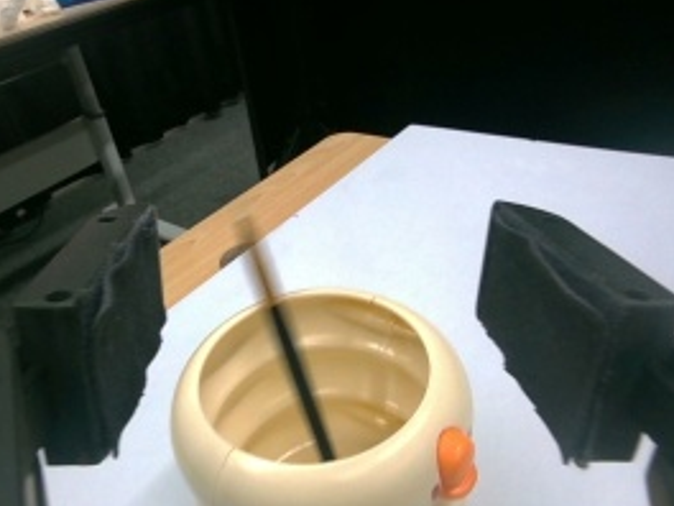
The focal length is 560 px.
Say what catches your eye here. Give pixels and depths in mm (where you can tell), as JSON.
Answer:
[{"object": "pot", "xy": [320, 471], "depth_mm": 157}, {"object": "stick", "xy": [289, 343]}]

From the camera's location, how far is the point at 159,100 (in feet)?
7.744

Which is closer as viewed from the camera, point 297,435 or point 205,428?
point 205,428

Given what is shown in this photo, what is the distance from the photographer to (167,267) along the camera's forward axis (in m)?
0.468

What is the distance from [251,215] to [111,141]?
137.2 cm

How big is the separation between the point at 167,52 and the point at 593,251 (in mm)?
2506

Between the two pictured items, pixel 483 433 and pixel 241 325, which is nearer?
pixel 241 325

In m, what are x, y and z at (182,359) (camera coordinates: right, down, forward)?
(-0.098, 0.067, 0.341)

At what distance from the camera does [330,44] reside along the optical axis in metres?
1.286

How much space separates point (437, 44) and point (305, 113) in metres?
0.465

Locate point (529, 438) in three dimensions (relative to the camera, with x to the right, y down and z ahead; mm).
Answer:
(92, 89, 274)

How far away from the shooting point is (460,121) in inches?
43.89

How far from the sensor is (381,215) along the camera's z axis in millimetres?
458

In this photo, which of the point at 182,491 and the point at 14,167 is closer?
the point at 182,491

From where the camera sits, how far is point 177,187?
6.754ft

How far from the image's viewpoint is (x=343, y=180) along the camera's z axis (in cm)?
52.0

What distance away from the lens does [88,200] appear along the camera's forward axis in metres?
2.079

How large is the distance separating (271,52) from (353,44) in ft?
0.875
